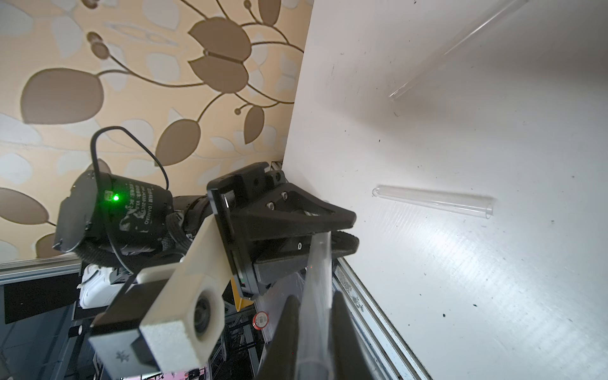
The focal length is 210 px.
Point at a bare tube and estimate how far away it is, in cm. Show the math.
Location: (463, 203)
Edge pixels: (377, 187), (492, 208)
Apparent size = √((492 − 377)² + (208 − 187)²) = 117 px
True size ≈ 13.9 cm
Depth = focal length × true size ÷ apparent size = 210 × 13.9 ÷ 117 = 24.9 cm
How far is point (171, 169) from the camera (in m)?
0.573
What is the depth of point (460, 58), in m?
0.232
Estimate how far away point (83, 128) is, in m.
0.455
